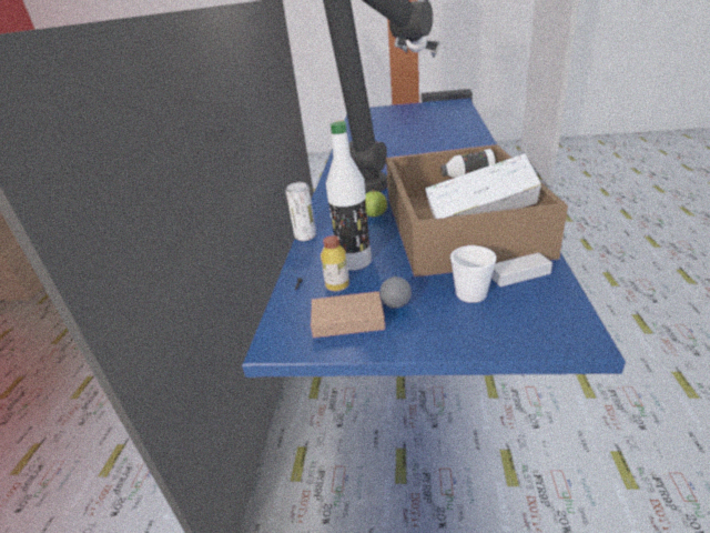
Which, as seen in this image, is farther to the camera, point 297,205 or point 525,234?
point 297,205

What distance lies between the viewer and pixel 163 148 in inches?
38.80

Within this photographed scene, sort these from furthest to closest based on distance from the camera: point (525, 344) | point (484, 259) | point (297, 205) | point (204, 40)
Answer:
1. point (204, 40)
2. point (297, 205)
3. point (484, 259)
4. point (525, 344)

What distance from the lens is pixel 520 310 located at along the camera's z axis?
0.789 m

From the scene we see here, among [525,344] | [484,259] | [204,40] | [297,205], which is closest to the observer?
[525,344]

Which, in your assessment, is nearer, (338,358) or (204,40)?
(338,358)

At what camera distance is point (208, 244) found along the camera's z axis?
1.182m

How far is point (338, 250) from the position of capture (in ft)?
2.835

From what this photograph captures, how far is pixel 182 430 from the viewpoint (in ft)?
3.342

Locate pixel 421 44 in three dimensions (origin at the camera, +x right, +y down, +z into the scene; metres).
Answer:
(0.195, -0.653, 1.313)

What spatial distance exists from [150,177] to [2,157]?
342mm

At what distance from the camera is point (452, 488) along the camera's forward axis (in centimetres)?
136.0

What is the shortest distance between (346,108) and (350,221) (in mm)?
432

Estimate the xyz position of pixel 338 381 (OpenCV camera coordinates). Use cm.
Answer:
(-6.4, 45.8, 177.7)

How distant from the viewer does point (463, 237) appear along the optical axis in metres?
0.871

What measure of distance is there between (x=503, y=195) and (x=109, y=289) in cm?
74.5

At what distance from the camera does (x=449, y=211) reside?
872mm

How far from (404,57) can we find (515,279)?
160.4 cm

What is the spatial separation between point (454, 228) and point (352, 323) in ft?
0.906

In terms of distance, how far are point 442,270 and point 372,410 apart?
35.64 inches

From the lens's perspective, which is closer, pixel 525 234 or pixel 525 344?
pixel 525 344

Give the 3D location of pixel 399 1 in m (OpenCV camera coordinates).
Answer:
(0.111, -0.655, 1.103)

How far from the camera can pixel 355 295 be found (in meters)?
0.827
